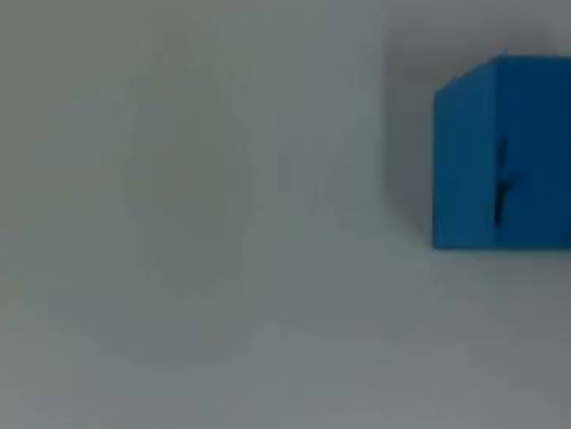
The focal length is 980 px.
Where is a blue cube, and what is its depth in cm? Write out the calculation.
Pixel: (544, 141)
Endpoints: (546, 58), (546, 247)
Size in pixels = 247 - 58 = 189 px
True size ≈ 5.0 cm
Depth = focal length · true size / size in pixels = 980 · 5.0 / 189 = 25.9 cm
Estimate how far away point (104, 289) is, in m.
0.304
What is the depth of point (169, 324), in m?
0.304
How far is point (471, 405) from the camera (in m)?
0.305
